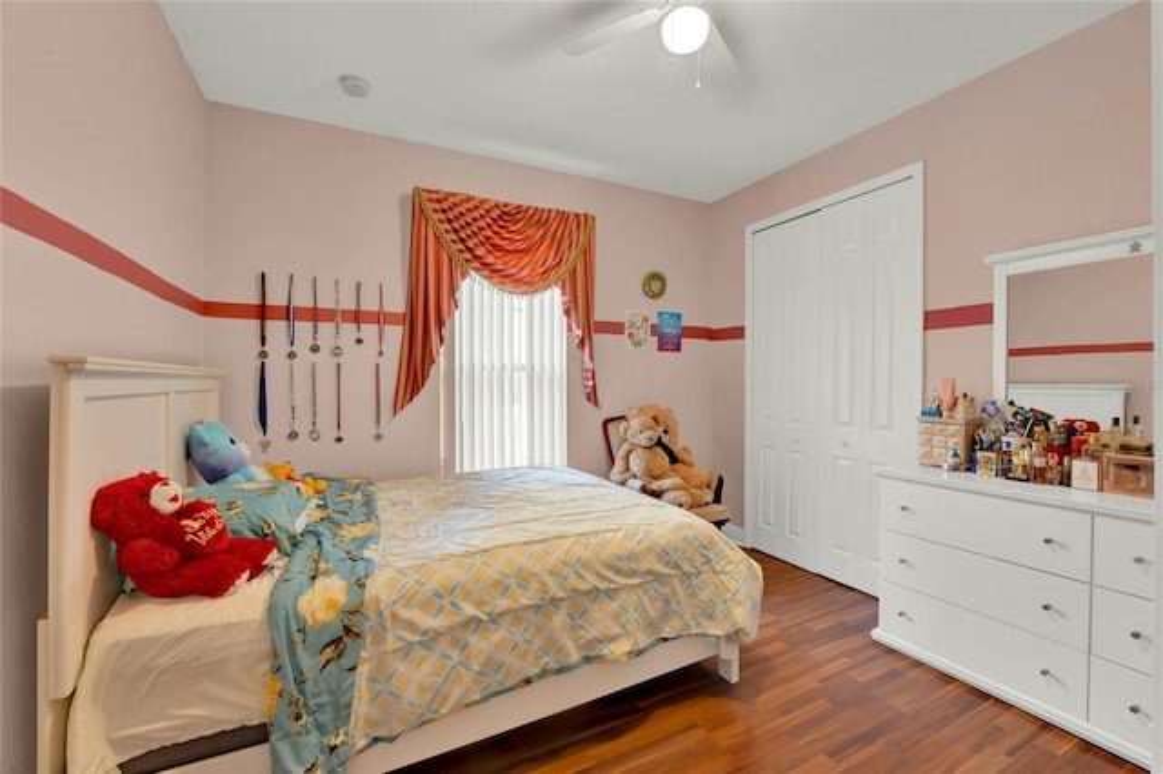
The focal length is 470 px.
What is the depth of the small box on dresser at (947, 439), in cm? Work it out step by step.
Edges: (916, 424), (979, 424)
True size ≈ 31.5 cm
Size in pixels = 979 - 916 = 63 px
Depth = focal length × true size / size in pixels = 470 × 31.5 / 63 = 235.0 cm
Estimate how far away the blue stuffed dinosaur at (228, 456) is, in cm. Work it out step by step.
Edges: (188, 427), (270, 479)
True size ≈ 41.3 cm
Size in pixels = √((270 - 188)² + (479 - 427)²) = 97 px
Depth = focal length × true size / size in pixels = 470 × 41.3 / 97 = 200.1 cm
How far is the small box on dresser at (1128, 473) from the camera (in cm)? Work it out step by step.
Edges: (1102, 475), (1154, 475)
True size ≈ 19.5 cm
Size in pixels = 1154 - 1102 = 52 px
Depth = focal length × true size / size in pixels = 470 × 19.5 / 52 = 176.2 cm
